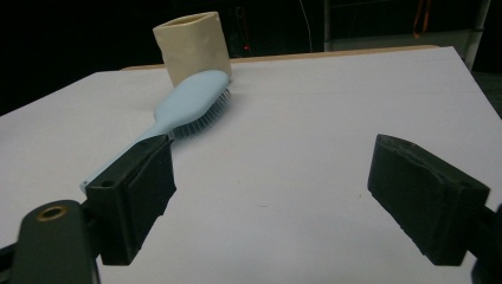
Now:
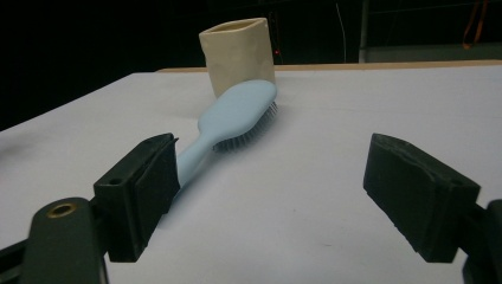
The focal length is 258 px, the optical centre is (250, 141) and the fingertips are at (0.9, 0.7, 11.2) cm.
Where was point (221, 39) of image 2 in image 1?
[174, 33]
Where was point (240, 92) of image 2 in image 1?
[194, 82]
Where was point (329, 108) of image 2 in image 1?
[280, 93]
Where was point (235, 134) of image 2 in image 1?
[187, 120]
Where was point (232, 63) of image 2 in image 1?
[187, 55]
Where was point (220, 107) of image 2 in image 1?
[175, 96]
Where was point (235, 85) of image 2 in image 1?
[190, 76]
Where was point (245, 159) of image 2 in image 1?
[200, 143]
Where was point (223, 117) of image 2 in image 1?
[176, 105]
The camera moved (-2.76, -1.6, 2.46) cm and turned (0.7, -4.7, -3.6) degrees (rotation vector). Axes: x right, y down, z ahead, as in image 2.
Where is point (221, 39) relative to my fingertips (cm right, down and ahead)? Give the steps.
Same point in image 1: (174, 33)
Lens distortion: small
Without the rotation = (174, 33) rotated by (-0.7, 4.7, 3.6) degrees = (203, 35)
Disparity in x = 203 - 221 = -18 px
Pixels from centre = 203 - 250 = -47 px
Depth = (focal length × move right - pixels from centre × move ahead) / disparity = (258 × (-2.76) - (-47) × 2.46) / (-18) = (-712.08 - (-115.62)) / (-18) = -596.46 / (-18) = 33.1 cm
Right of the camera = (x - centre x) × depth / focal length = (221 - 250) × 33.1 / 258 = -3.7 cm
Down from the camera = (y - centre y) × depth / focal length = (39 - 141) × 33.1 / 258 = -13.1 cm
From the fingertips = (right, down, depth) - fingertips = (-3.7, -13.1, 33.1) - (0.9, 0.7, 11.2) = (-4.6, -13.8, 21.9) cm
Would the fingertips close on that exact spot? no
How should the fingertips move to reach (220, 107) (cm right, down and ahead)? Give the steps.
Same point in image 1: (175, 96)
Lens distortion: small
Without the rotation = (175, 96) rotated by (-0.7, 4.7, 3.6) degrees = (200, 96)
Disparity in x = 200 - 220 = -20 px
Pixels from centre = 200 - 250 = -50 px
Depth = (focal length × move right - pixels from centre × move ahead) / disparity = (258 × (-2.76) - (-50) × 2.46) / (-20) = (-712.08 - (-123)) / (-20) = -589.08 / (-20) = 29.5 cm
Right of the camera = (x - centre x) × depth / focal length = (220 - 250) × 29.5 / 258 = -3.4 cm
Down from the camera = (y - centre y) × depth / focal length = (107 - 141) × 29.5 / 258 = -3.9 cm
From the fingertips = (right, down, depth) - fingertips = (-3.4, -3.9, 29.5) - (0.9, 0.7, 11.2) = (-4.3, -4.6, 18.3) cm
Would the fingertips close on that exact spot? no
